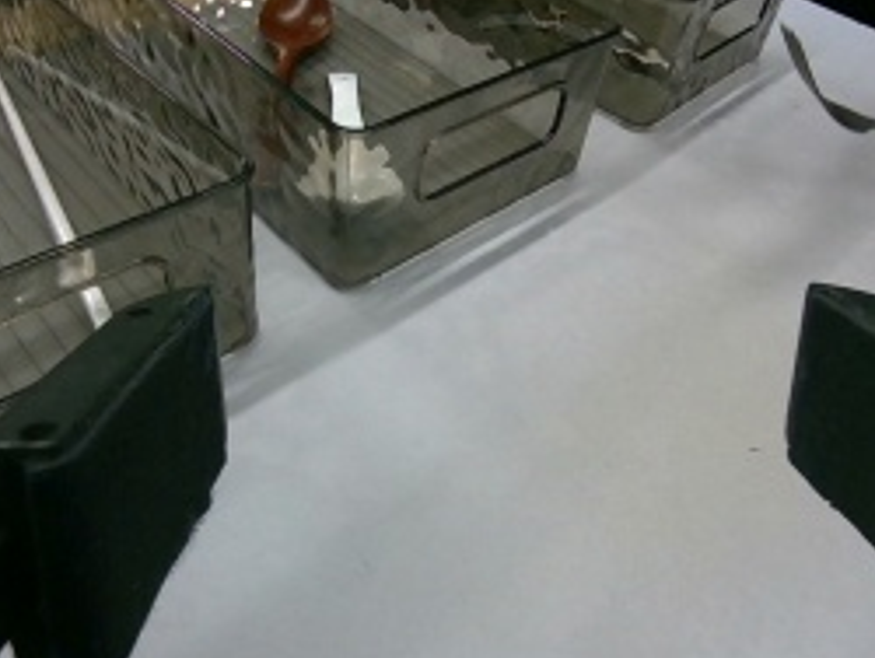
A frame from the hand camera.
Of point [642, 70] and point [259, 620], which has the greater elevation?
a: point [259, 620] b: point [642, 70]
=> b
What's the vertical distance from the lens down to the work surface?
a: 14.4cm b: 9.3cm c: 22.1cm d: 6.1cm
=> c
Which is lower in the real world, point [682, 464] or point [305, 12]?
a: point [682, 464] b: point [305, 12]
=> a
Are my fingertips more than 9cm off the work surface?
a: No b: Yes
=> b
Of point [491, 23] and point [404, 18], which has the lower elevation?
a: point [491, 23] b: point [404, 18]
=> b
